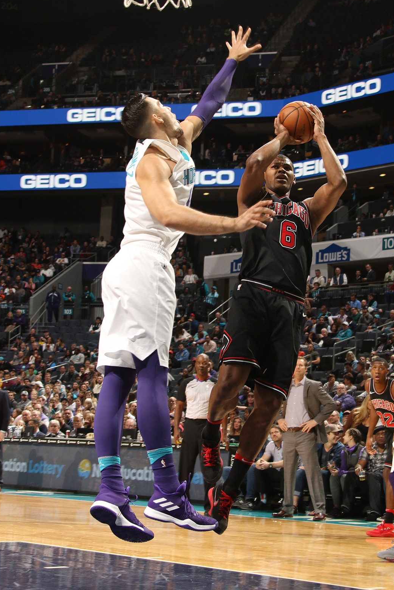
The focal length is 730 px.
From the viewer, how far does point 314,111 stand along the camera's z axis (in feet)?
14.1

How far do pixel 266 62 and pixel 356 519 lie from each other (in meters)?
25.4

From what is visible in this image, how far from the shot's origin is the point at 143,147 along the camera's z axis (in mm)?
3593

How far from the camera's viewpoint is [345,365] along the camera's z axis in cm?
1466

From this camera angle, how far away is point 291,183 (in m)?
4.37

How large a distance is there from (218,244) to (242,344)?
2430 centimetres

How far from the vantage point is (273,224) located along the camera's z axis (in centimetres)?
428

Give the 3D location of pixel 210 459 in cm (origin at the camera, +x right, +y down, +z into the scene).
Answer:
(8, 95, 423)

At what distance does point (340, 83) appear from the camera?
26.7 metres

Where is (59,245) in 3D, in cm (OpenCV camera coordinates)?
(-568, -206, 3043)

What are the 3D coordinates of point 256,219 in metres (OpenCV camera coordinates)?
(0.25, -0.31, 3.05)

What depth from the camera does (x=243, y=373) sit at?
406 cm

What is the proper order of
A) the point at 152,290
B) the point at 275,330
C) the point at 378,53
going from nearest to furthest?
1. the point at 152,290
2. the point at 275,330
3. the point at 378,53

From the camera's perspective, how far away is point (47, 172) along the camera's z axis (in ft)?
99.8

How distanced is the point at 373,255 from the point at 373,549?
637 inches

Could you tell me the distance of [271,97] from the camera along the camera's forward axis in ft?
93.3

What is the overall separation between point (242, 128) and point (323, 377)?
1851cm

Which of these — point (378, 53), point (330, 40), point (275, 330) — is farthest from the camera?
point (330, 40)

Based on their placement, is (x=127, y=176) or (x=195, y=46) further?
(x=195, y=46)

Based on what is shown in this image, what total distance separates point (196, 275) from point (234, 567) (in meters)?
21.1

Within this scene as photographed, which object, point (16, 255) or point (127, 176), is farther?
point (16, 255)

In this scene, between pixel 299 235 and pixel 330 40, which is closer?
pixel 299 235

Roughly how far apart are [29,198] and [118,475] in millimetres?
32056
